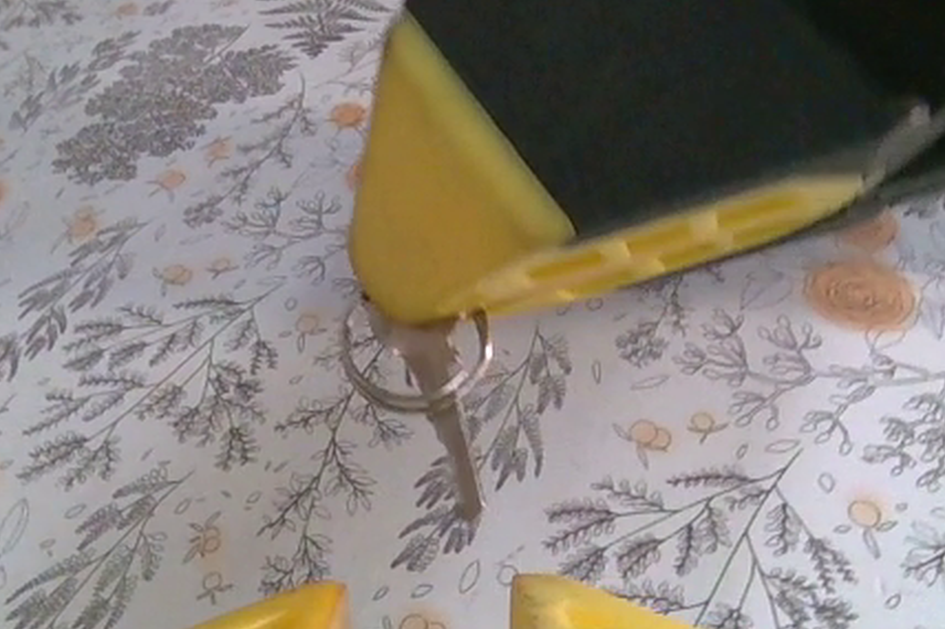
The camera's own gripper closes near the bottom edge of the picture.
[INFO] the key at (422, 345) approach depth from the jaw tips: 38 millimetres
